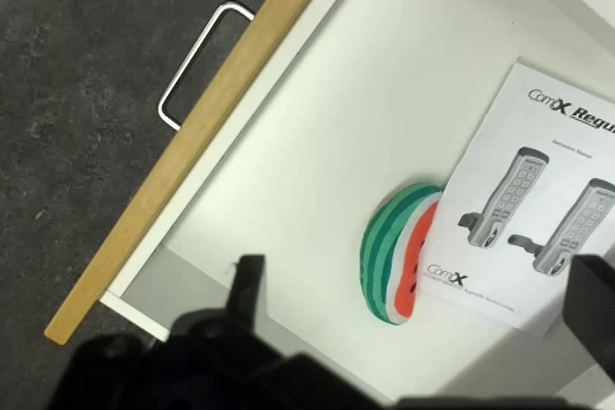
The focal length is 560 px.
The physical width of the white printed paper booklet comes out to 14.9 cm.
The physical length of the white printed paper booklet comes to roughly 21.2 cm.
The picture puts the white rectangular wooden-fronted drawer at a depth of 46.6 cm.
